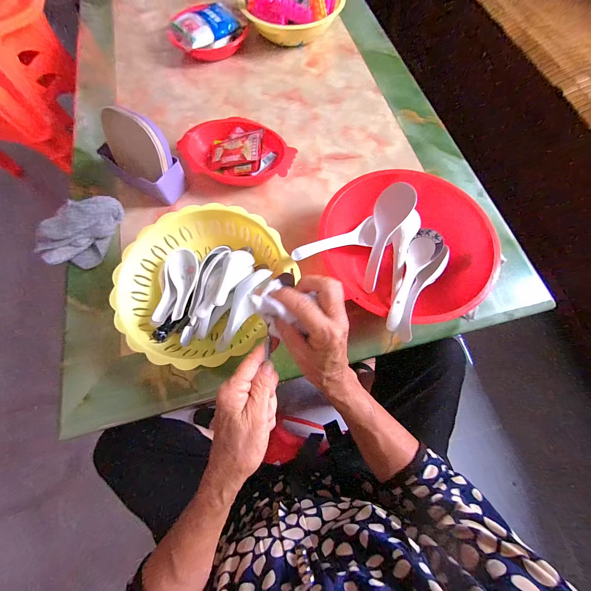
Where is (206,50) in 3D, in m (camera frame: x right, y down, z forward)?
(-0.211, -0.584, 0.620)

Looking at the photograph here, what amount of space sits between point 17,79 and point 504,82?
1449 mm

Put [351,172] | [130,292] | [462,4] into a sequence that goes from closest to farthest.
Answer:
[130,292] → [351,172] → [462,4]

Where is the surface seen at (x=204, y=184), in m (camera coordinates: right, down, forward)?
(-0.173, -0.212, 0.495)

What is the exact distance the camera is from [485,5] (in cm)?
82.1

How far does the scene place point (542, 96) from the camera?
27.35 inches

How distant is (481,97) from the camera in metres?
0.876

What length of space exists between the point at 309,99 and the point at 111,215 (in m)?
0.486

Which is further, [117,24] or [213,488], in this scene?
[117,24]

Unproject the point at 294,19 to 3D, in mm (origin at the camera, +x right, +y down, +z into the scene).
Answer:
(-2, -634, 597)

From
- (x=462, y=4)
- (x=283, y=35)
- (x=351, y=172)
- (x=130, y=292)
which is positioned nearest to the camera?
(x=130, y=292)

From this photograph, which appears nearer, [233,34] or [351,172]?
[351,172]

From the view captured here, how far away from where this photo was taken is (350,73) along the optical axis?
0.618m

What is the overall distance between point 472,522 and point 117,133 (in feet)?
2.356

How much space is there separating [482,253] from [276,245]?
297mm

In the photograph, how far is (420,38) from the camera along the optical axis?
1004 mm

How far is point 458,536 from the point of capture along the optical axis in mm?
233

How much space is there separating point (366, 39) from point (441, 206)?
585 mm

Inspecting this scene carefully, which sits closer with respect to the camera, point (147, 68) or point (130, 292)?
point (130, 292)

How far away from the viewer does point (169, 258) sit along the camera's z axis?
0.400 metres

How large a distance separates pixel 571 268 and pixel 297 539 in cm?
97.6

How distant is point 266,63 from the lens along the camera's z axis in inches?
25.20

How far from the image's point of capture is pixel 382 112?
1.864ft
